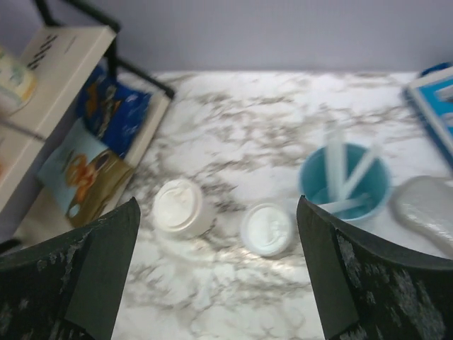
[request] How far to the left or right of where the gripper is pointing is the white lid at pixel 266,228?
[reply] Right: 7.3 centimetres.
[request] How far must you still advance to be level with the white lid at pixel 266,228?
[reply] 15.2 centimetres.
